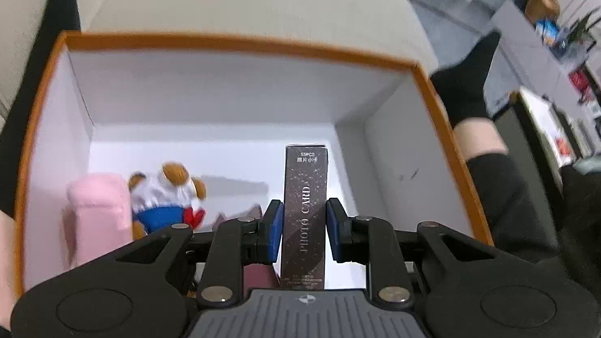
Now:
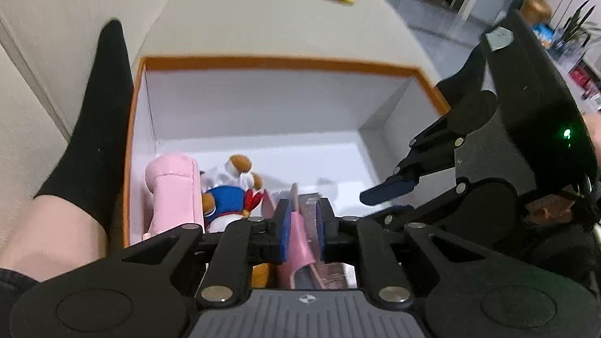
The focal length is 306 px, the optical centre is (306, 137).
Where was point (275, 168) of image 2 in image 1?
[227, 168]
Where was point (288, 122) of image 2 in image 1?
[249, 112]
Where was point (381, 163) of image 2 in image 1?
[357, 167]
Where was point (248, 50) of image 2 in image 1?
[220, 13]
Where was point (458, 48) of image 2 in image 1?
[459, 29]
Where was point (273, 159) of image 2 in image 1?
[226, 156]
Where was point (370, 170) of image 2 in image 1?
[341, 174]
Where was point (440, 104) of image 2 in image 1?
[438, 114]
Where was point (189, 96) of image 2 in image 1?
[123, 80]
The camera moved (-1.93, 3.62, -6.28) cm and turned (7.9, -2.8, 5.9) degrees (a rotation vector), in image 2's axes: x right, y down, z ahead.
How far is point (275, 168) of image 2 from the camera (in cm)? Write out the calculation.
In image 1: (227, 168)
Lens distortion: small
Corrected for the turn = (227, 168) rotated by (-7.9, 2.8, -5.9) degrees = (247, 218)
Parallax in y = 218 - 168 = 50 px
Pixels from centre = 218 - 137 = 81 px
Depth = (focal length × move down - pixels from centre × move ahead) / parallax = (306 × 3.62 - 81 × (-6.28)) / 50 = (1107.72 - (-508.68)) / 50 = 1616.4 / 50 = 32.3 cm
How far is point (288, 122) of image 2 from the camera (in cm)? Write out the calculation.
In image 1: (249, 112)
Lens distortion: small
Corrected for the turn = (249, 112) rotated by (-7.9, 2.8, -5.9) degrees = (264, 159)
Parallax in y = 159 - 122 = 37 px
Pixels from centre = 159 - 137 = 22 px
Depth = (focal length × move down - pixels from centre × move ahead) / parallax = (306 × 3.62 - 22 × (-6.28)) / 37 = (1107.72 - (-138.16)) / 37 = 1245.88 / 37 = 33.7 cm
